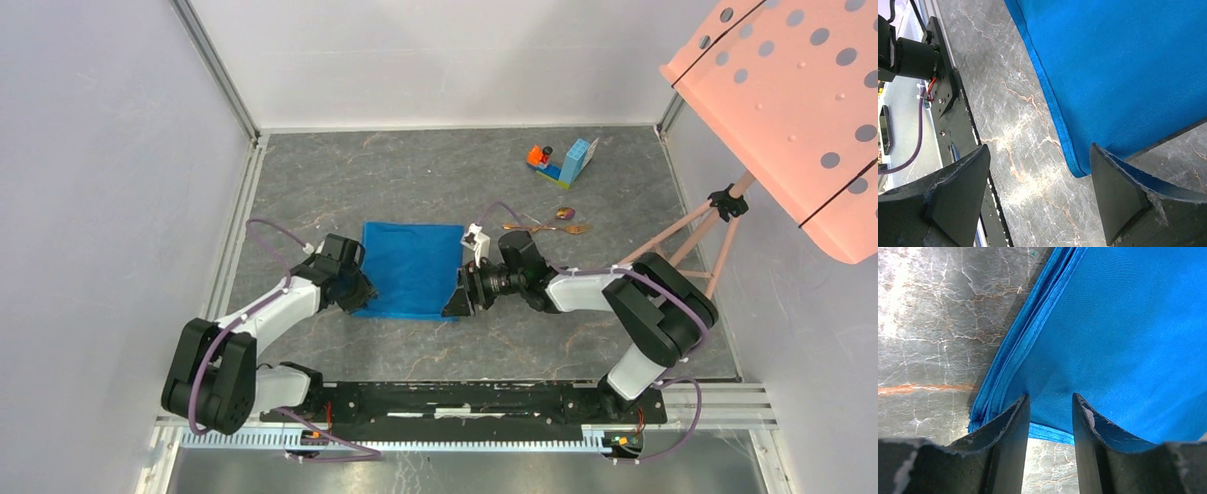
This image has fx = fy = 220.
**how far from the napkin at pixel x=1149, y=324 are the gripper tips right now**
About 8.5 centimetres.

